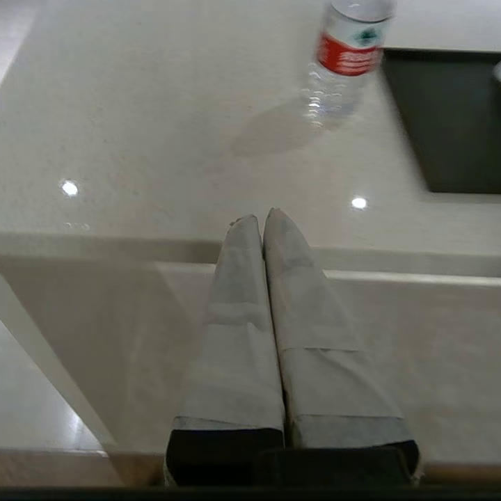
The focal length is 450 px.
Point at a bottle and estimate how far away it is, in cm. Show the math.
Pixel: (338, 78)
Opposite edges: (316, 48), (377, 66)
Span in pixels = √((377 - 316)² + (66 - 48)²) = 64 px
Physical span ≈ 6.5 cm
Distance from the camera = focal length × physical span / span in pixels = 450 × 6.5 / 64 = 45.7 cm
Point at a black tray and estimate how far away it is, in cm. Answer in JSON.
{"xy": [480, 155], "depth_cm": 47.7}
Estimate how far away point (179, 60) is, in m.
0.568
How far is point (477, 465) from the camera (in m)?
1.113
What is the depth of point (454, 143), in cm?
48.8
